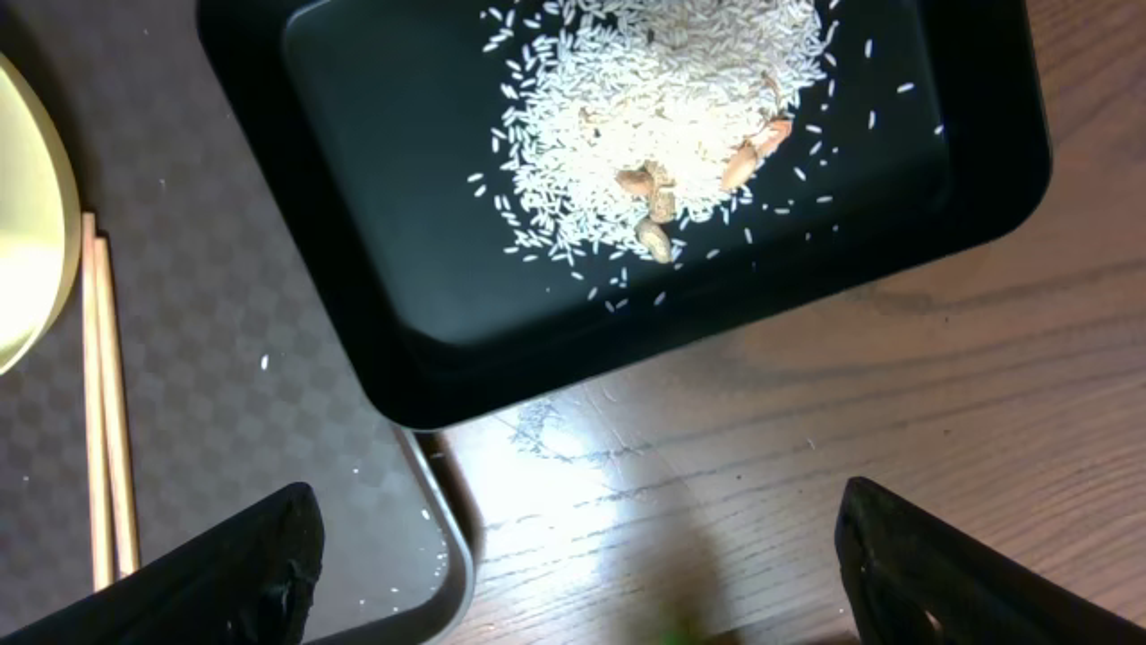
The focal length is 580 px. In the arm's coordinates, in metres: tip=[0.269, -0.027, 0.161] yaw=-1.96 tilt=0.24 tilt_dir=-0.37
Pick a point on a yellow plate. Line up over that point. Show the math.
Yellow plate: at (38, 180)
Where the gripper would land: (571, 325)
Offset right in the picture ≈ -0.225 m
Offset up in the picture ≈ 0.062 m
Picture right, in the arm's axes = (cos(yaw), sin(yaw)) = (cos(-1.96), sin(-1.96)) = (-0.379, -0.925)
Picture up, in the arm's axes = (-sin(yaw), cos(yaw)) = (0.925, -0.379)
Move = offset right * picture right + offset up * picture up = -0.225 * (-0.379, -0.925) + 0.062 * (0.925, -0.379) = (0.143, 0.185) m
Target = tip + move = (0.269, -0.027) + (0.143, 0.185) = (0.412, 0.158) m
Distance to move = sqrt(0.143^2 + 0.185^2) = 0.234 m
Lined up already (within 0.02 m)? 0.234 >= 0.02, so no
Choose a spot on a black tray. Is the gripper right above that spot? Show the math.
Black tray: at (360, 79)
Where the gripper would land: (571, 325)
Offset right in the picture ≈ -0.088 m
Offset up in the picture ≈ 0.103 m
Picture right, in the arm's axes = (cos(yaw), sin(yaw)) = (cos(-1.96), sin(-1.96)) = (-0.379, -0.925)
Picture up, in the arm's axes = (-sin(yaw), cos(yaw)) = (0.925, -0.379)
Move = offset right * picture right + offset up * picture up = -0.088 * (-0.379, -0.925) + 0.103 * (0.925, -0.379) = (0.129, 0.042) m
Target = tip + move = (0.269, -0.027) + (0.129, 0.042) = (0.398, 0.015) m
Distance to move = sqrt(0.129^2 + 0.042^2) = 0.136 m
Lined up (within 0.02 m)? 0.136 >= 0.02, so no
